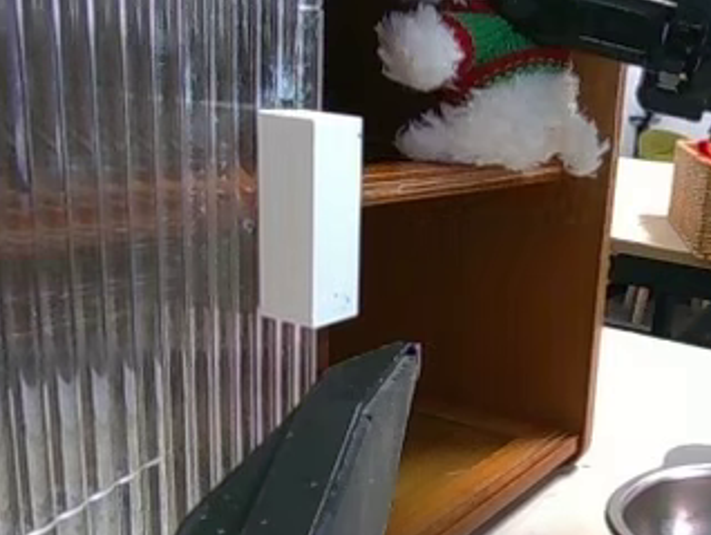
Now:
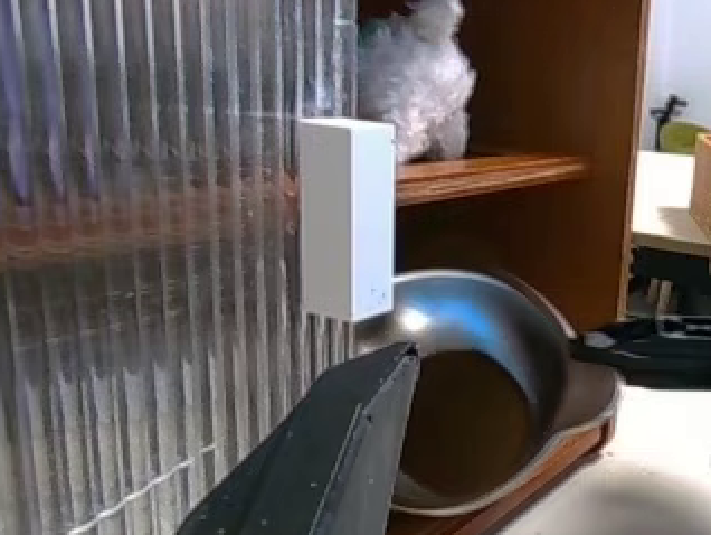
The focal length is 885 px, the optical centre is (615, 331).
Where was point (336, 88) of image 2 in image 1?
[299, 77]
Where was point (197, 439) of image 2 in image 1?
[141, 452]
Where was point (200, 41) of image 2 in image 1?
[148, 24]
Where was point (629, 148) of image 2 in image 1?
[610, 152]
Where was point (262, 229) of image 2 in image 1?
[216, 226]
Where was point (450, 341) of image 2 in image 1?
hidden
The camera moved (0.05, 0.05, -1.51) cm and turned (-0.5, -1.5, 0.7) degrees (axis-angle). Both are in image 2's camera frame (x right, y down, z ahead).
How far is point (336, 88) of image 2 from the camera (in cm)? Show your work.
In image 1: (299, 77)
Lens distortion: small
Without the rotation = (299, 77) rotated by (0.5, 1.5, -0.7) degrees = (321, 75)
Disparity in x = 321 - 336 = -15 px
Pixels from centre = 321 - 615 = -294 px
Depth = (focal length * move right - pixels from centre * move ahead) / disparity = (885 * 0.05 - (-294) * (-1.51)) / (-15) = (44.25 - 443.94) / (-15) = -399.69 / (-15) = 26.6 cm
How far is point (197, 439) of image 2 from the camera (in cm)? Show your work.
In image 1: (141, 452)
Lens distortion: small
Without the rotation = (141, 452) rotated by (0.5, 1.5, -0.7) degrees = (172, 448)
Disparity in x = 172 - 197 = -25 px
Pixels from centre = 172 - 615 = -443 px
Depth = (focal length * move right - pixels from centre * move ahead) / disparity = (885 * 0.05 - (-443) * (-1.51)) / (-25) = (44.25 - 668.93) / (-25) = -624.68 / (-25) = 25.0 cm
